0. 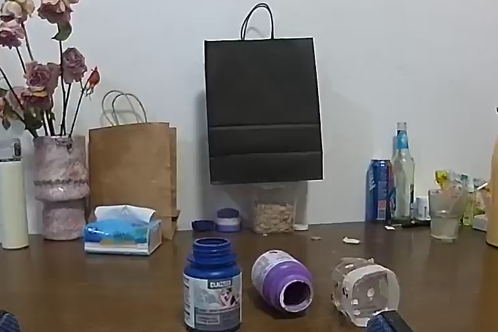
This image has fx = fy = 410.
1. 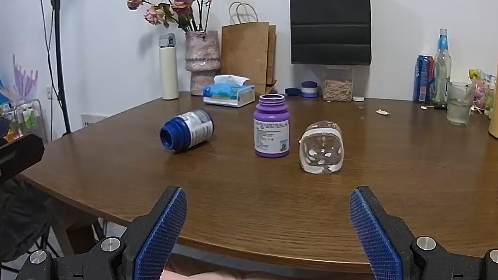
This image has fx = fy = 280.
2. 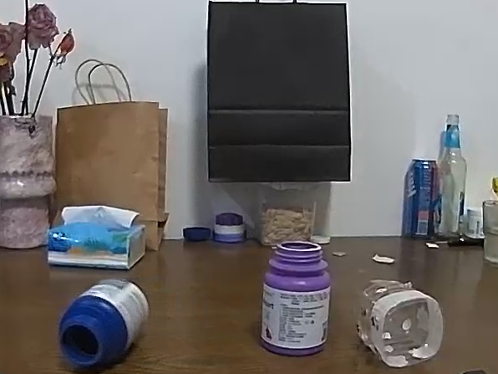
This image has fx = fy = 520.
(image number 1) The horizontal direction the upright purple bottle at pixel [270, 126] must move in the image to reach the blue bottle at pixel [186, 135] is left.
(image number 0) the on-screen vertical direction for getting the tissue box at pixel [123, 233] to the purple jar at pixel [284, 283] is down
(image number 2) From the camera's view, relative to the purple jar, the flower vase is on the left.
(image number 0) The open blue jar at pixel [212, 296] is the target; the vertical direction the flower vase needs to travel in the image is down.
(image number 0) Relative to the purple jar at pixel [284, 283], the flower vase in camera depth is farther.
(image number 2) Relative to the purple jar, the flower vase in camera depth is farther.
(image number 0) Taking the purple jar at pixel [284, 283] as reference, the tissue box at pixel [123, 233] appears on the left side in the photo.
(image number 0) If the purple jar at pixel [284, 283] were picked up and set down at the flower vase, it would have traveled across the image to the left.
